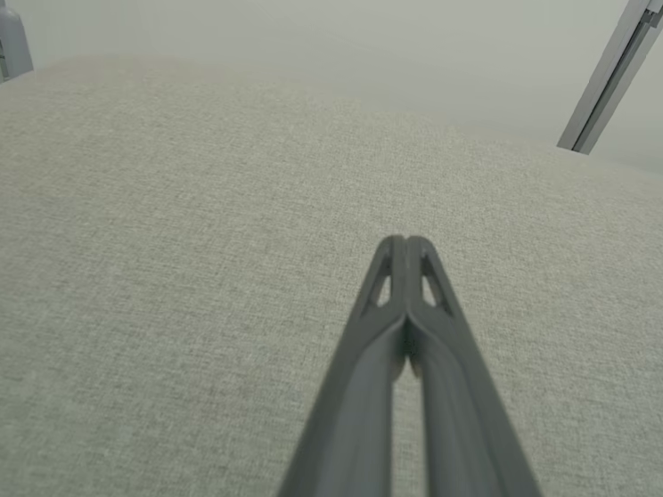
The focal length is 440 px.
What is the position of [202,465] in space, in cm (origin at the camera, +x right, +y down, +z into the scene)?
(-4.5, 7.8, 17.2)

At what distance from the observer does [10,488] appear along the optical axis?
16.5 cm

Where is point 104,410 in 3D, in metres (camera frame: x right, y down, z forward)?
(-0.084, 0.061, 0.184)

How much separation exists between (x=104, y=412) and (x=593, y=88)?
28.78 inches

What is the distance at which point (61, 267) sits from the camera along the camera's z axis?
230 millimetres

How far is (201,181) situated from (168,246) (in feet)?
0.20

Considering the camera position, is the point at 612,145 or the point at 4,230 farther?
the point at 612,145

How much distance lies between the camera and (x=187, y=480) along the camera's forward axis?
0.554 ft

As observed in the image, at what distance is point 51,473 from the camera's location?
0.17m

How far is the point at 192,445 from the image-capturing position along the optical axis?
0.580 feet

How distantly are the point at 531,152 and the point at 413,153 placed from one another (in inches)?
5.39

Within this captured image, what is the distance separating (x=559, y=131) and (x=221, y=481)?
715 millimetres

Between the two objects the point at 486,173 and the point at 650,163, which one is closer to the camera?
the point at 486,173

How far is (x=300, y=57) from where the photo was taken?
711 millimetres

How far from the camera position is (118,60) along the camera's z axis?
45.2 centimetres

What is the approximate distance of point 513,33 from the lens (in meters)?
0.60

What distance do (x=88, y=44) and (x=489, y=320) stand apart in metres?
0.85

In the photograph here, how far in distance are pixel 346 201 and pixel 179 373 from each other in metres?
0.14

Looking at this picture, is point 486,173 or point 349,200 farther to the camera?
point 486,173

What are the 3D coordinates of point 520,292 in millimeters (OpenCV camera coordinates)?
(108, 26, 237)

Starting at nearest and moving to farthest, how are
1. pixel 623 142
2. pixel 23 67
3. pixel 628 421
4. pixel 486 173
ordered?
pixel 628 421, pixel 486 173, pixel 623 142, pixel 23 67

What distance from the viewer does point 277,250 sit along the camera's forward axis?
24.7 centimetres

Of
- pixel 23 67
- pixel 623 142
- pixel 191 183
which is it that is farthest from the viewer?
pixel 23 67
